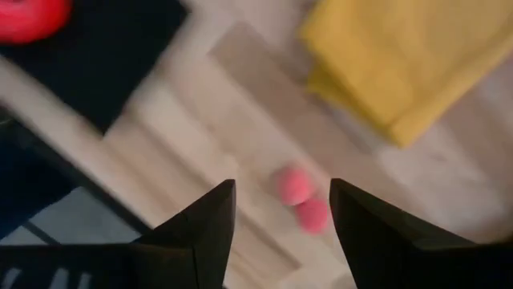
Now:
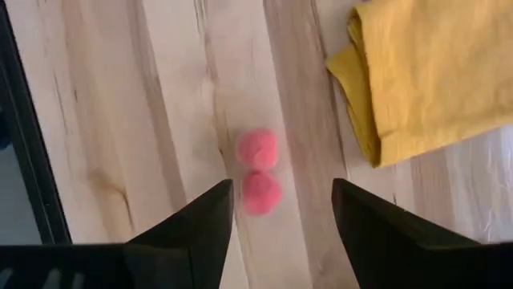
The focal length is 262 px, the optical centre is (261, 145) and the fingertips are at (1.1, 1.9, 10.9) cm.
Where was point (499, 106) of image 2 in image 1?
out of view
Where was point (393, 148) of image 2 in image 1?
[408, 129]
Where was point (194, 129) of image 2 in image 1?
[242, 190]
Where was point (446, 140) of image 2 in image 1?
[468, 83]
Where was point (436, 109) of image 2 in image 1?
[440, 65]
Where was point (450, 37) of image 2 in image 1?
out of view
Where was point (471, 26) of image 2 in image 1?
out of view
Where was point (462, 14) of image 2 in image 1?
out of view
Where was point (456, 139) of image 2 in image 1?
[478, 78]
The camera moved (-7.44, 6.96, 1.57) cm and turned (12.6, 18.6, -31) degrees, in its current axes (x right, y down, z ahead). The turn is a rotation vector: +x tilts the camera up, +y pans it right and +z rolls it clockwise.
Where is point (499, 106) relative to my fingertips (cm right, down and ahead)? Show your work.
Match in image 1: out of view, so can't triangulate
Estimated depth ≈ 20.4 cm
Right of the camera ≈ 18.8 cm
Down from the camera ≈ -3.1 cm
From the fingertips = (right, down, depth) - fingertips = (18.8, -3.1, 20.4) - (1.1, 1.9, 10.9) = (17.7, -5.0, 9.5) cm
Between the fingers? no
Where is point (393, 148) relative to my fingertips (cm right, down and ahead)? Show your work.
Match in image 1: (408, 129)
Lens distortion: small
Corrected for the turn = (408, 129) rotated by (-12.6, -18.6, 31) degrees = (291, 235)
Parallax in x = 291 - 393 = -102 px
Pixels from centre = 291 - 261 = 30 px
Depth = (focal length · move right - pixels from centre · move ahead) / parallax = (262 · (-7.44) - 30 · 1.57) / (-102) = (-1949.28 - 47.1) / (-102) = -1996.38 / (-102) = 19.6 cm
Right of the camera = (x - centre x) · depth / focal length = (393 - 261) · 19.6 / 262 = 9.9 cm
Down from the camera = (y - centre y) · depth / focal length = (148 - 145) · 19.6 / 262 = 0.2 cm
From the fingertips = (right, down, depth) - fingertips = (9.9, 0.2, 19.6) - (1.1, 1.9, 10.9) = (8.8, -1.7, 8.7) cm
Between the fingers? no
